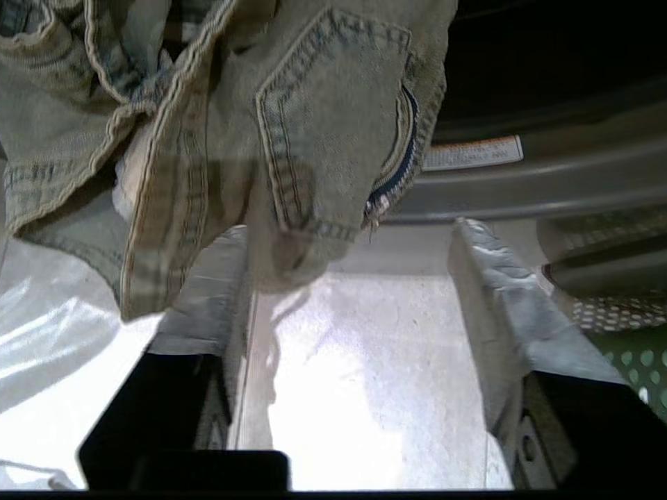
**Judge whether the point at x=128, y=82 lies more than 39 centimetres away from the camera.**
no

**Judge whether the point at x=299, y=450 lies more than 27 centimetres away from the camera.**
yes

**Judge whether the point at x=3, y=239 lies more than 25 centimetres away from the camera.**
yes

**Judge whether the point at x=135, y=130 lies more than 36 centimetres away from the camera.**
no

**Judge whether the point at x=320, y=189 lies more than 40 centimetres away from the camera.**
no

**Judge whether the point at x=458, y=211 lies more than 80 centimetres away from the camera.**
no

